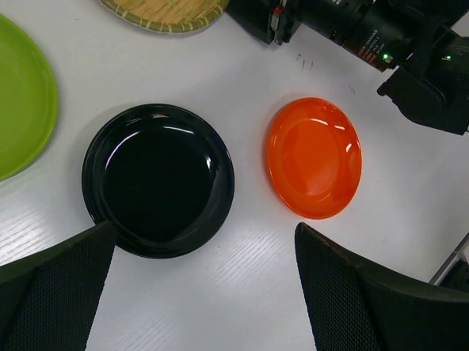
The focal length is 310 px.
If the robot moves its gripper to the left, does the gripper head toward the orange plate @ column 313, row 144? (yes/no)
No
In the picture, would the lime green plate @ column 8, row 82 be moved right or left to get to the orange plate @ column 313, row 144?
Right
How should the black plate @ column 158, row 177 be displaced, using the camera's left/right, up/down and forward/back directions, so that it sits where the orange plate @ column 313, row 144 is? [mm]
181 millimetres right, then 47 millimetres up, then 88 millimetres forward
As pictured, is the woven plate @ column 162, row 16 to the left or the right of the gripper fingers?
Left
